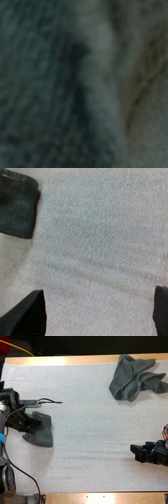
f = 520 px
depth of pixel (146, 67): 5.5 inches
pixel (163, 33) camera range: 5.6 inches
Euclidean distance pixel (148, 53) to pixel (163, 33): 0.3 inches
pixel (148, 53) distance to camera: 5.5 inches
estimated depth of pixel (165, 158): 5.8 inches
